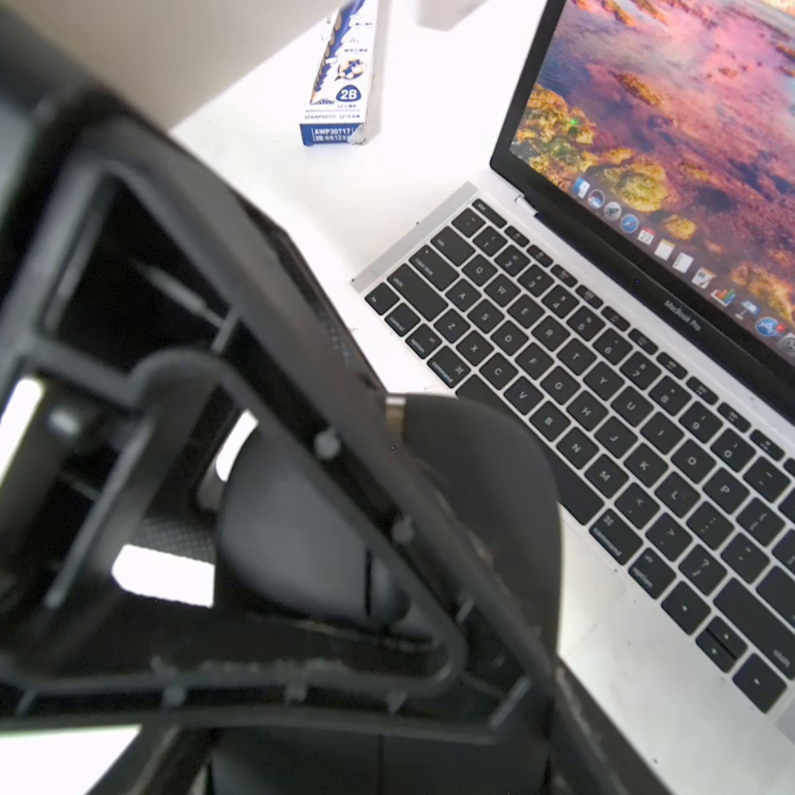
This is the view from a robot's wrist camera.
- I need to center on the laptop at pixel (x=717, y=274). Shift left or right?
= right
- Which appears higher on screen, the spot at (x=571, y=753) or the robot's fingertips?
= the robot's fingertips
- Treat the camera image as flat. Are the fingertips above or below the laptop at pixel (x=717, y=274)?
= below
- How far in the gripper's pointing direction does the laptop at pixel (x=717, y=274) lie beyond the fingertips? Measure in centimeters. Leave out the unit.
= 18.0
